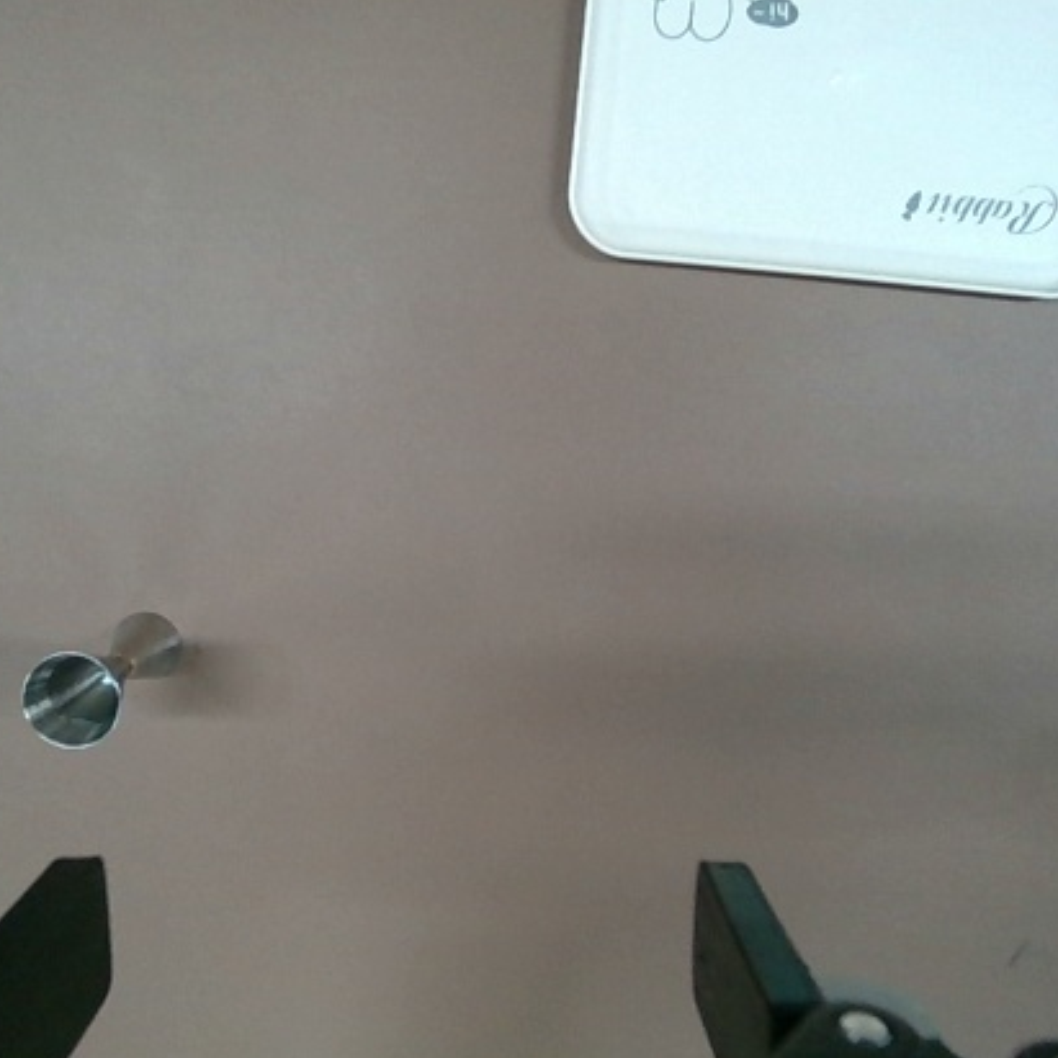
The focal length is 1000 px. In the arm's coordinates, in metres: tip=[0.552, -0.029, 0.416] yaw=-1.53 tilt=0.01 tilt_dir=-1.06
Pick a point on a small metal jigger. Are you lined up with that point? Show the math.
Small metal jigger: pixel (91, 686)
Going straight down, the gripper lands at: (441, 590)
Error right in the image ≈ -0.170 m
Error up in the image ≈ -0.030 m
Image right, in the arm's axes = (cos(yaw), sin(yaw)) = (cos(-1.53), sin(-1.53)) = (0.041, -0.999)
Image up, in the arm's axes = (-sin(yaw), cos(yaw)) = (0.999, 0.041)
Move = error right * image right + error up * image up = -0.170 * (0.041, -0.999) + (-0.030) * (0.999, 0.041) = (-0.037, 0.169) m
Goal = tip + move = (0.552, -0.029) + (-0.037, 0.169) = (0.515, 0.140) m
Length of the move = sqrt((-0.037)^2 + 0.169^2) = 0.173 m
Lined up (within 0.02 m)? 0.173 >= 0.02, so no
